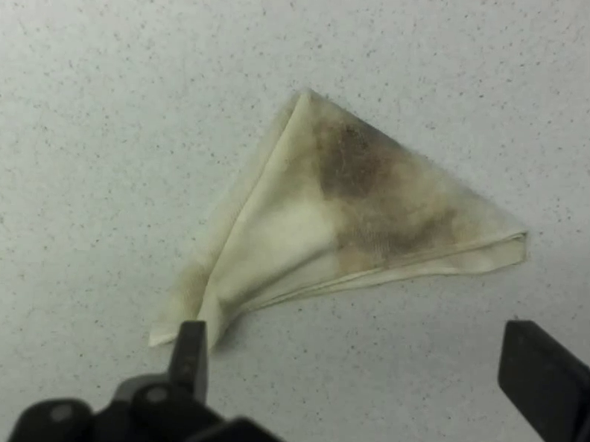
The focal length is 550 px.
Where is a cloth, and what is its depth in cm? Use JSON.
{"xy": [344, 214], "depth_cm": 36.2}
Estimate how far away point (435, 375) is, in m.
0.43
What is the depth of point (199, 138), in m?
0.36
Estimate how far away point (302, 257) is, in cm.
37.1
